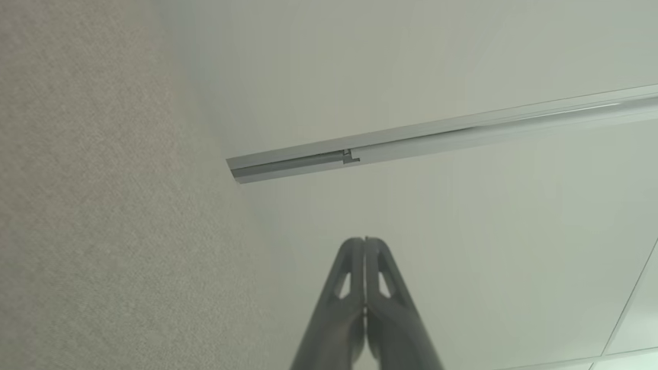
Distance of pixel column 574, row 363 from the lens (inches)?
47.5 inches
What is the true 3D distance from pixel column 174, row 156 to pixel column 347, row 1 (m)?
0.418 metres
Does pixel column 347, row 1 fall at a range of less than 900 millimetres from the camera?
yes
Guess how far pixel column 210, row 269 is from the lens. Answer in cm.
32.5 centimetres
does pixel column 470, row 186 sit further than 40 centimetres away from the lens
yes
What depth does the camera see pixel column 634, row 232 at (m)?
0.870 metres
